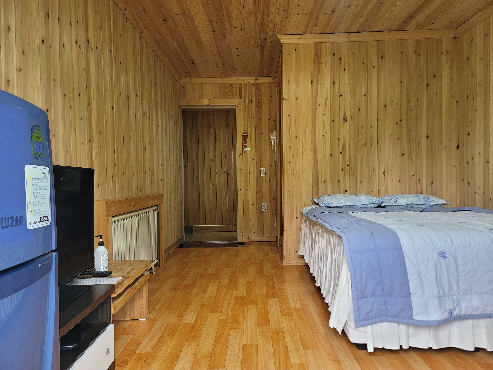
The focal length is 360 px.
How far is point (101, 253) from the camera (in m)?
2.131
